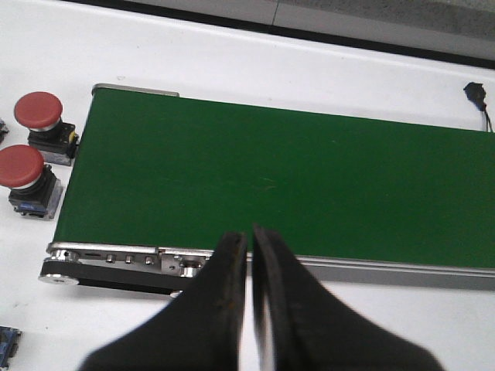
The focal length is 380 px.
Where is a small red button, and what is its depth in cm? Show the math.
Location: (21, 161)
Edge pixels: (22, 144), (22, 186)
Apparent span = 186 - 144 = 42 px
Real span: about 3.6 cm
Depth = focal length * real span / apparent span = 380 * 3.6 / 42 = 32.6 cm
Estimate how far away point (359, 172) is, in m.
0.36
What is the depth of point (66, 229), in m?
0.29
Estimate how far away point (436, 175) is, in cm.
37.6
